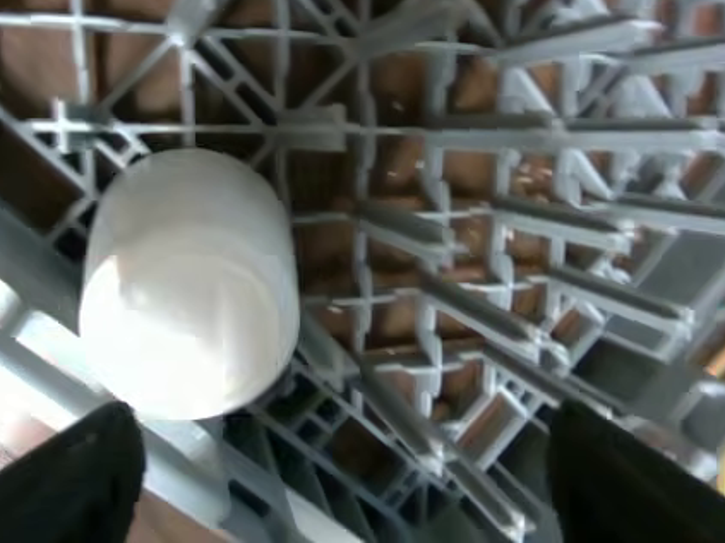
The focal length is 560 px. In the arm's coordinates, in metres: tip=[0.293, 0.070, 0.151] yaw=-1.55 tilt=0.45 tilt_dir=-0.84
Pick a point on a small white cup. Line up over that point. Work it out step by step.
Small white cup: pixel (191, 281)
Going straight down, the gripper lands at: (255, 323)
Gap right in the image ≈ -0.017 m
Gap up in the image ≈ 0.012 m
Image right, in the arm's axes = (cos(yaw), sin(yaw)) = (cos(-1.55), sin(-1.55)) = (0.021, -1.000)
Image up, in the arm's axes = (-sin(yaw), cos(yaw)) = (1.000, 0.021)
Move = gap right × image right + gap up × image up = -0.017 × (0.021, -1.000) + 0.012 × (1.000, 0.021) = (0.012, 0.017) m
New position = tip + move = (0.293, 0.070) + (0.012, 0.017) = (0.305, 0.087) m
Distance to move = √(0.012² + 0.017²) = 0.021 m
Lined up already (within 0.02 m)? 0.021 ≥ 0.02, so no
